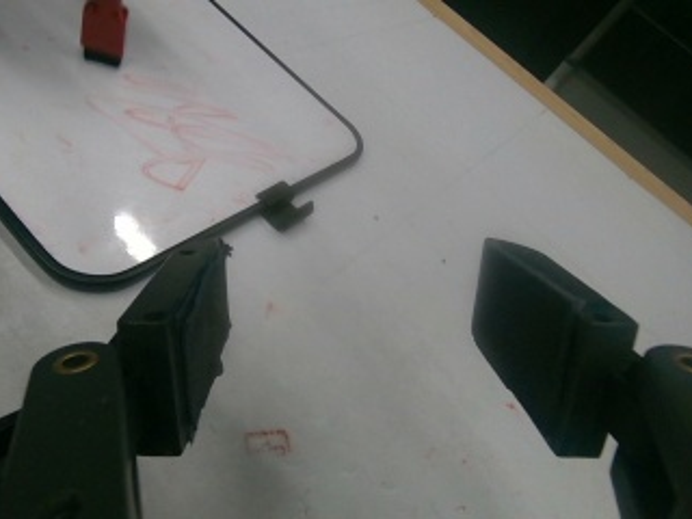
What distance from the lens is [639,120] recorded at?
1453 millimetres

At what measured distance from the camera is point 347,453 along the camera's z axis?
0.482 feet

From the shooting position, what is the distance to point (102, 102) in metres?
0.182

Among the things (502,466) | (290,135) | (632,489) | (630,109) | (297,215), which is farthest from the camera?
(630,109)

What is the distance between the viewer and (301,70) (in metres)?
0.262

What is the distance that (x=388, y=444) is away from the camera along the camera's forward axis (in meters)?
0.155

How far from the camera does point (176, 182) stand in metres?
0.175

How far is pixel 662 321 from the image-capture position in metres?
0.274

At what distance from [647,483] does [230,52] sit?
9.60 inches

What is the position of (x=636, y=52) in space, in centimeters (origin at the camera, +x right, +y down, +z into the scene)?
(82.2, -58.6, 138.0)

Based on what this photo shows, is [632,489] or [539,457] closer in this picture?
[632,489]

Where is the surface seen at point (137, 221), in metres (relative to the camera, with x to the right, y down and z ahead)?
(-0.072, -0.013, 0.158)

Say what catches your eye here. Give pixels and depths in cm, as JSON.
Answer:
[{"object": "whiteboard", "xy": [126, 228], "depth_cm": 15.5}]

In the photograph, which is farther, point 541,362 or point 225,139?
point 225,139

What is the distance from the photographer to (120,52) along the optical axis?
19.1 centimetres

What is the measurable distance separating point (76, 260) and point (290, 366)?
7.6 centimetres

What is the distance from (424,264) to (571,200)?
15.1cm

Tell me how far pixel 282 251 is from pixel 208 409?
68 mm
